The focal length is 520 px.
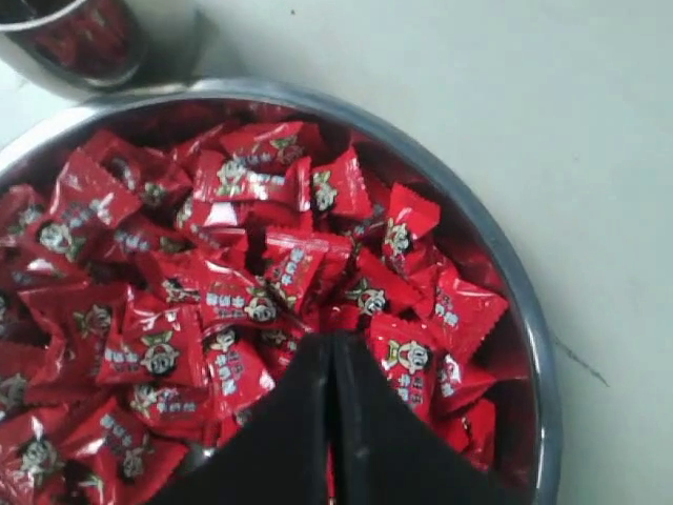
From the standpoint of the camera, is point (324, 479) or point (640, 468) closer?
point (324, 479)

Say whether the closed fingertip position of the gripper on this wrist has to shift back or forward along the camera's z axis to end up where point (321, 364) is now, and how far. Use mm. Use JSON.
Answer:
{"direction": "back", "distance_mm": 23}

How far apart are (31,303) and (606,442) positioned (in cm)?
21.9

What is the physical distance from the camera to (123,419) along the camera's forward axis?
19.1 centimetres

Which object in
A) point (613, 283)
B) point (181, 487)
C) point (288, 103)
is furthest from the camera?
point (613, 283)

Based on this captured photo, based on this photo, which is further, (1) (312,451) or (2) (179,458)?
(2) (179,458)

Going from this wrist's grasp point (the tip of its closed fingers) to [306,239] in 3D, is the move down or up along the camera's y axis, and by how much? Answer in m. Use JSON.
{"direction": "up", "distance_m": 0.029}

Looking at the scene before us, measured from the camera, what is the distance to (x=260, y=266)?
19.4cm

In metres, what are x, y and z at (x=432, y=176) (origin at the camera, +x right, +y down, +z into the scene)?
(0.034, -0.019, 0.179)

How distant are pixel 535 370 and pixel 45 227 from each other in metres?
0.174

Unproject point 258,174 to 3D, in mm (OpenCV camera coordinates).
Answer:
(-27, -20, 186)

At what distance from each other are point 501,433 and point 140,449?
0.130 m

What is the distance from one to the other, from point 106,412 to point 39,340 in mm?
38

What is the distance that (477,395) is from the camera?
0.184 m

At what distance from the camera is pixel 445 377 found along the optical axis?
18.8 cm

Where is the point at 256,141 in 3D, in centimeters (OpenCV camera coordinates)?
(-2.9, -3.3, 19.1)

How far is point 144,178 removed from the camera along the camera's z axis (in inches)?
7.57

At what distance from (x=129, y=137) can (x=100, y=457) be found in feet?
0.381

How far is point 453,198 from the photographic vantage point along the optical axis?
178 millimetres

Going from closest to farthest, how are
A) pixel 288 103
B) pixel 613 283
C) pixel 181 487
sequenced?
pixel 181 487
pixel 288 103
pixel 613 283

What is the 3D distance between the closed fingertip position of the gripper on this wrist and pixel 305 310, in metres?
0.064

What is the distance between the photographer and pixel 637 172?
0.697ft

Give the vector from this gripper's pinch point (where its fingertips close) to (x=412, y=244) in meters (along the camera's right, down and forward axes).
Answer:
(0.028, -0.027, 0.060)

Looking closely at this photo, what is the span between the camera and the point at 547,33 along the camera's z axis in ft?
0.732

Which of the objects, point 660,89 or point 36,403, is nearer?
point 36,403

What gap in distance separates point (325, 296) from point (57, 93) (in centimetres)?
12.4

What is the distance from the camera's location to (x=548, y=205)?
213mm
